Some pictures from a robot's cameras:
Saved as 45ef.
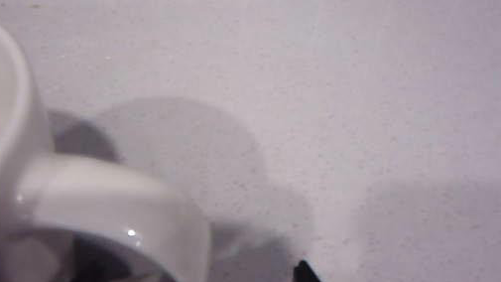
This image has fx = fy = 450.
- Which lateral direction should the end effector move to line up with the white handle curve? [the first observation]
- Left
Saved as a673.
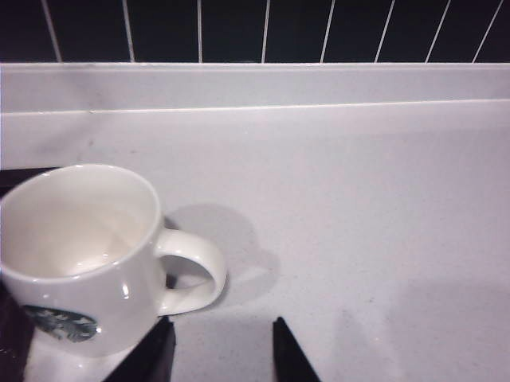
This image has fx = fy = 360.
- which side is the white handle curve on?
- Left
